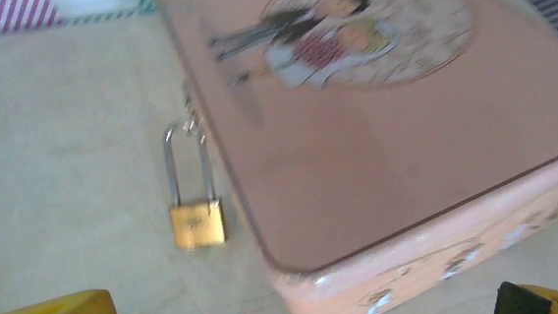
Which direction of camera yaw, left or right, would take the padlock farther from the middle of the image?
Right
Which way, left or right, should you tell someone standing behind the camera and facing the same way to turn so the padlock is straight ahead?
Left
